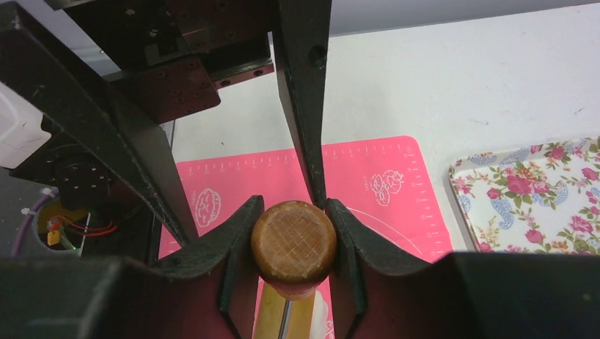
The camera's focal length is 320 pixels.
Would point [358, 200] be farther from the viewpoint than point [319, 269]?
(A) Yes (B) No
(A) Yes
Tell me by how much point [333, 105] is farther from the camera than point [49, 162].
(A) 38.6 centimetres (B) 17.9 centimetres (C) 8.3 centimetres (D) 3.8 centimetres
(B) 17.9 centimetres
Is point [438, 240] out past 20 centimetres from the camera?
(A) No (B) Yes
(B) Yes
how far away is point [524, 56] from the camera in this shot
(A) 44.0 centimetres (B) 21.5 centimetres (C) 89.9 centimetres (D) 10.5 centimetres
(A) 44.0 centimetres
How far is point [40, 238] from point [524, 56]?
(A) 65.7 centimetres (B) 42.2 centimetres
(A) 65.7 centimetres
